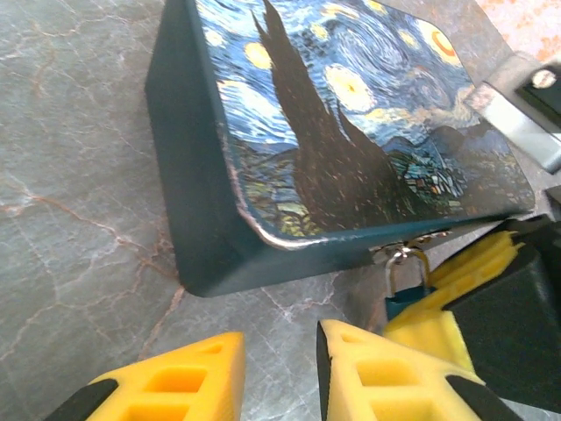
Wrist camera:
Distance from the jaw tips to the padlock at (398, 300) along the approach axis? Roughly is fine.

6 cm

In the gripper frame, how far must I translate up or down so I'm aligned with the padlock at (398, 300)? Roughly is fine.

down 4 cm

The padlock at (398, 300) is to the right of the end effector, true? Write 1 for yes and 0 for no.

1

